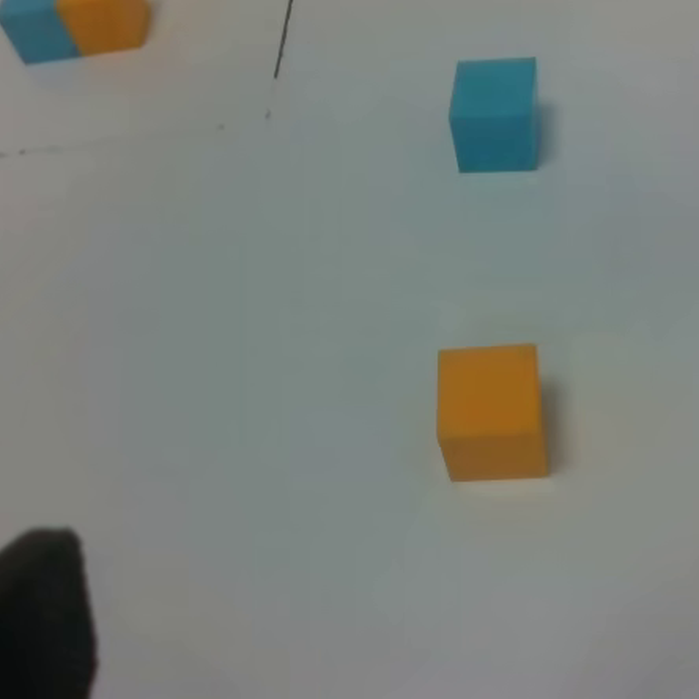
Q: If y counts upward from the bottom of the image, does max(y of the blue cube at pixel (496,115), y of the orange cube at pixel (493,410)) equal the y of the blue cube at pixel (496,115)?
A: yes
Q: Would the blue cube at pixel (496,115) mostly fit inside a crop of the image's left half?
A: no
